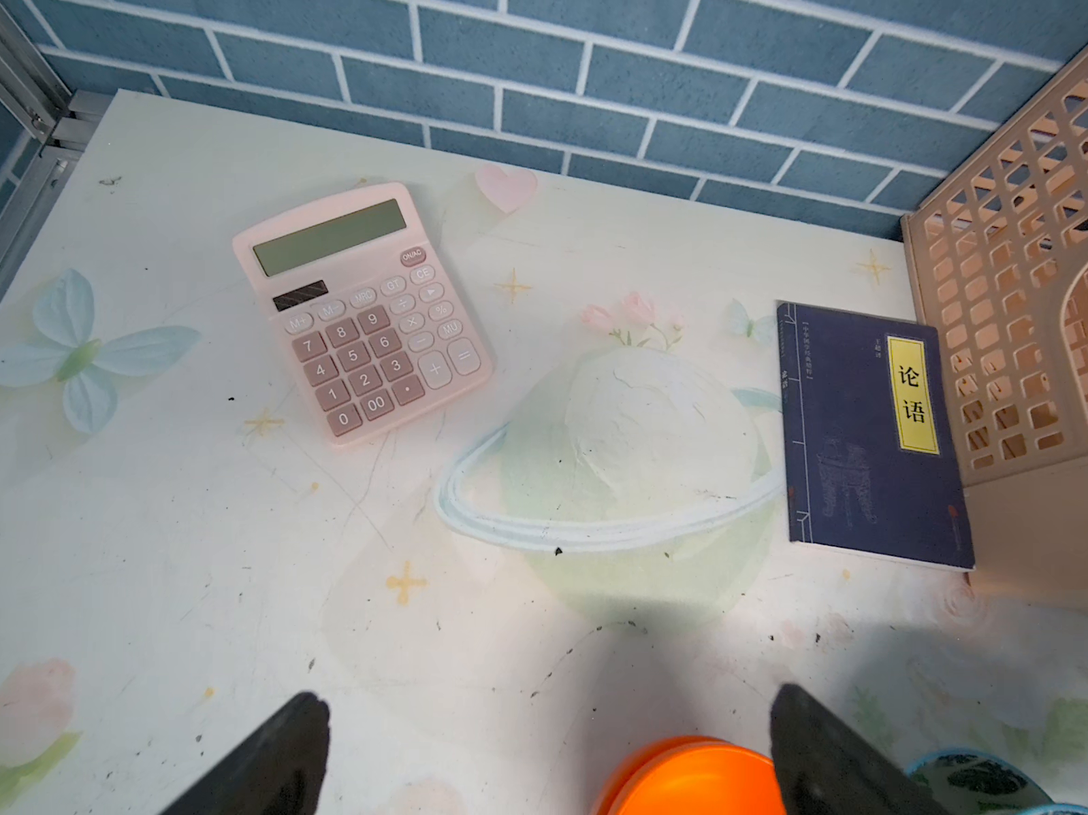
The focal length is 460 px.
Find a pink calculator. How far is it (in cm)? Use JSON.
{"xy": [372, 328], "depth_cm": 29.9}
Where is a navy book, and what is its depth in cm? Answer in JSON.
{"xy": [876, 499], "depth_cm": 33.0}
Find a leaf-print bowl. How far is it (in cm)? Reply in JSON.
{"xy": [971, 782], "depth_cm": 24.8}
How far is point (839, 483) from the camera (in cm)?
33.0
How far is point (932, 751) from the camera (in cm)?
28.9
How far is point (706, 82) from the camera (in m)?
0.337
